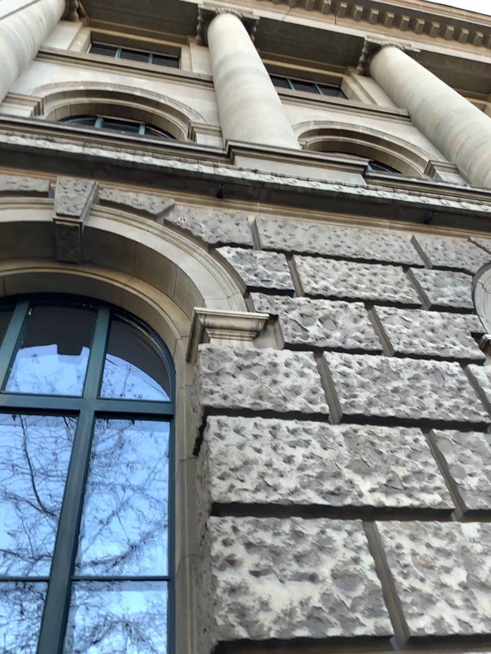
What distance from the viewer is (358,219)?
4.41 m

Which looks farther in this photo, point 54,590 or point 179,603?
point 54,590

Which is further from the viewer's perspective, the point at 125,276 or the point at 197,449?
the point at 125,276

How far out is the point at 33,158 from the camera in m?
4.09

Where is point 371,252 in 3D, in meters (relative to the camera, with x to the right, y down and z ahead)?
(0.94, -0.50, 4.02)

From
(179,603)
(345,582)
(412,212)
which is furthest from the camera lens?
(412,212)

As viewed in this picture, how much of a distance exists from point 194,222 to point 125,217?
487mm

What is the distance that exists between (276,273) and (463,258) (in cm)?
161

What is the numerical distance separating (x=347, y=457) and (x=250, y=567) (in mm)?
720

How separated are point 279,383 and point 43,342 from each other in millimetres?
2455

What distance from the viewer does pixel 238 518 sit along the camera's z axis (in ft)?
6.95

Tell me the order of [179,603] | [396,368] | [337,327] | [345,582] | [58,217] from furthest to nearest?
[58,217], [337,327], [396,368], [179,603], [345,582]

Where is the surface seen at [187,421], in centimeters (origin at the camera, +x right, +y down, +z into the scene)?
(-31, 53, 288)

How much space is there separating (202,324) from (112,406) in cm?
75

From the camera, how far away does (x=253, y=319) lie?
314 centimetres

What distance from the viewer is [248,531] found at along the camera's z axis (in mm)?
2070

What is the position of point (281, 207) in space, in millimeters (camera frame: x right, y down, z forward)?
(297, -915, 4367)

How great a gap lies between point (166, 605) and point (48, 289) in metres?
2.22

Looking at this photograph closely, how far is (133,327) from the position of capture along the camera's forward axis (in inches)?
167

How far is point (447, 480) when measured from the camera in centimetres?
248

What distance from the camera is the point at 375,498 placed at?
234 centimetres

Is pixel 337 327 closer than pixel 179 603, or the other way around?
pixel 179 603

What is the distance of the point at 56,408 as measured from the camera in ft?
10.3
